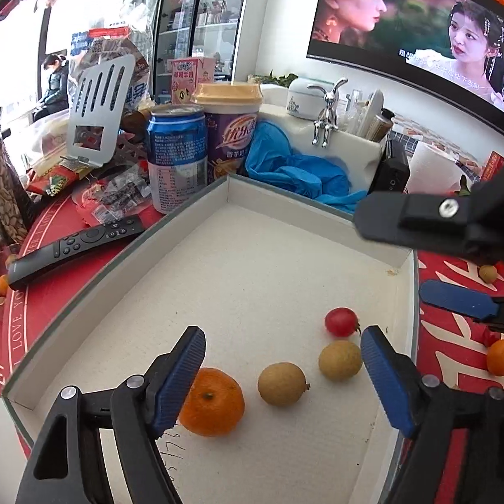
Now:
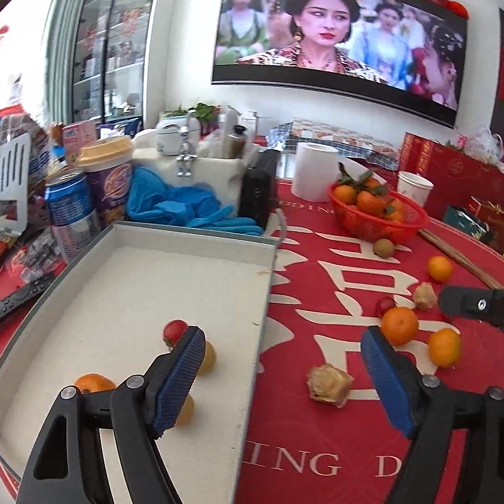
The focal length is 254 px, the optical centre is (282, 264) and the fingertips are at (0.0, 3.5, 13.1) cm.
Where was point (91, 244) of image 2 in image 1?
[199, 193]
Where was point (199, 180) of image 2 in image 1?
[334, 154]
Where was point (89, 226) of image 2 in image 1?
[197, 173]
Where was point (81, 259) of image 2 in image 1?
[187, 208]
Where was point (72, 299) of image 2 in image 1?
[166, 253]
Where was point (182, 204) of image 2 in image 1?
[314, 175]
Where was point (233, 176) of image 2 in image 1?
[372, 160]
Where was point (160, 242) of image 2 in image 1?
[283, 211]
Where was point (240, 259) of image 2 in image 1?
[369, 252]
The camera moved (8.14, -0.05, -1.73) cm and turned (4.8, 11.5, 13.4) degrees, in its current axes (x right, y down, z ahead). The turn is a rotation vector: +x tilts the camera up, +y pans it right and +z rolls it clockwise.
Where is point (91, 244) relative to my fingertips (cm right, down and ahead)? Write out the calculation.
Match in image 1: (199, 193)
Lens distortion: too large to triangulate
Estimated depth: about 22.4 cm
Right of the camera: about -21.3 cm
Down from the camera: about -2.3 cm
From the fingertips = (right, down, depth) - fingertips = (-21.3, -2.3, 22.4) - (0.0, 3.5, 13.1) = (-21.3, -5.8, 9.3) cm
Is that point where the fingertips would close? no
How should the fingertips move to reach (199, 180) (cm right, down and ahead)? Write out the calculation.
Match in image 1: (334, 154)
Lens distortion: too large to triangulate
Estimated depth: about 29.9 cm
Right of the camera: about -10.4 cm
Down from the camera: about -10.7 cm
From the fingertips = (right, down, depth) - fingertips = (-10.4, -10.7, 29.9) - (0.0, 3.5, 13.1) = (-10.4, -14.2, 16.8) cm
Is that point where the fingertips would close? no
